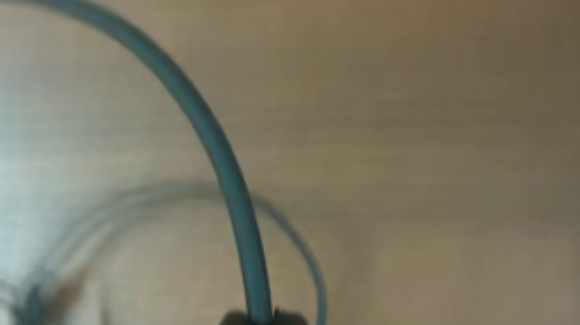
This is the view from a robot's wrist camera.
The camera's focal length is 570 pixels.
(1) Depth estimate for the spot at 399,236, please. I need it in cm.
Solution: 27.6cm.
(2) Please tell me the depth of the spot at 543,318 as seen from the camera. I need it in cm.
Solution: 26.7cm.
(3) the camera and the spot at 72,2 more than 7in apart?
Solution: Yes.
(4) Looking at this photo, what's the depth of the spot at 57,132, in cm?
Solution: 29.3cm.
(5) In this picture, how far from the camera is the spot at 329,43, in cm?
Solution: 28.9cm.
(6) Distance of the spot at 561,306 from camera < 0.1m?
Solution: No.
